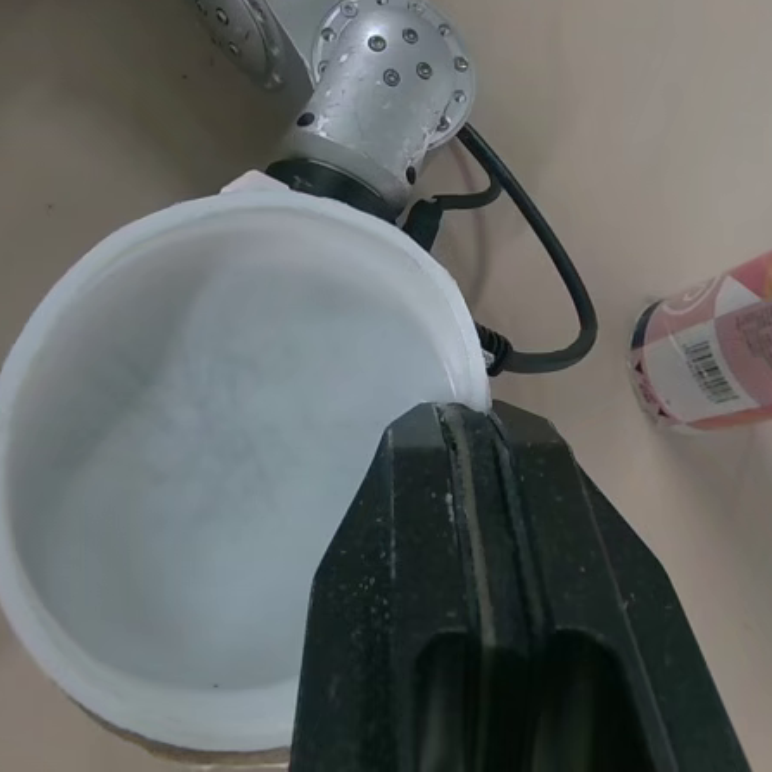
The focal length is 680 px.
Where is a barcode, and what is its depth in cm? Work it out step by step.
Location: (703, 367)
Edges: (692, 344), (724, 403)
Span in the image = √((724 - 692)² + (403 - 344)²) = 67 px
True span ≈ 2.7 cm
Distance = focal length · true span / span in the image = 680 · 2.7 / 67 = 27.4 cm
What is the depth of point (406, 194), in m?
0.222
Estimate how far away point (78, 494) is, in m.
0.099
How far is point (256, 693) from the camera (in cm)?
8.8
